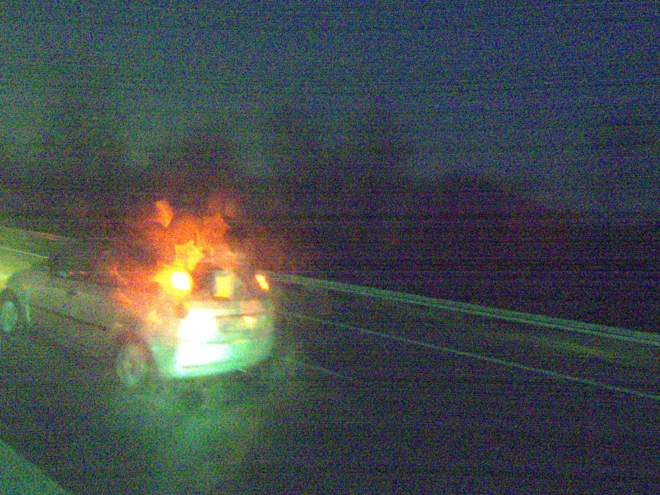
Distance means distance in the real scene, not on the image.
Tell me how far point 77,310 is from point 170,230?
27.0 metres

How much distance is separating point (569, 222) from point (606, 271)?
109 inches

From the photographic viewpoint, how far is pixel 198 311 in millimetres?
3439

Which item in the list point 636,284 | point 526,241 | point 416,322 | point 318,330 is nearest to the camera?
point 318,330

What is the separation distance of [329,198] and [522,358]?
12.2 m

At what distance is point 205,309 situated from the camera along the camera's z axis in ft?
11.1

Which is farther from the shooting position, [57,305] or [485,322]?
[485,322]

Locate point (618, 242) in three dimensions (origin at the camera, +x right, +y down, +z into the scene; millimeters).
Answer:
(10912, -160, 15616)

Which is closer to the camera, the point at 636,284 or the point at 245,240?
the point at 636,284

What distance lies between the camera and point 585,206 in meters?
19.5

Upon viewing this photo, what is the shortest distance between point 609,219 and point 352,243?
1296 centimetres

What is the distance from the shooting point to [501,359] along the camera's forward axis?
26.6ft

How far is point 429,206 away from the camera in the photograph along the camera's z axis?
19.0 metres

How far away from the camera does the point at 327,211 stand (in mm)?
20007

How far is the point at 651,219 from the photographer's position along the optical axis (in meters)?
17.7

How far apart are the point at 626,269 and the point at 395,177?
997 cm

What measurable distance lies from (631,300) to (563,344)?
442 cm

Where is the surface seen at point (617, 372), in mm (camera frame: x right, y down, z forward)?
(6088, 2558, 8671)

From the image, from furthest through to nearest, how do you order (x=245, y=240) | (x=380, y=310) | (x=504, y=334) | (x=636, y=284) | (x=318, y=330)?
(x=245, y=240) → (x=636, y=284) → (x=380, y=310) → (x=504, y=334) → (x=318, y=330)

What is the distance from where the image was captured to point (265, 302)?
3.31 m

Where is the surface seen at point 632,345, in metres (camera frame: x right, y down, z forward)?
(8.38, 2.62, 11.38)

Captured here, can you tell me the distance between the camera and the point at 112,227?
30.4 meters

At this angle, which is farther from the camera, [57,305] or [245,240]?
[245,240]
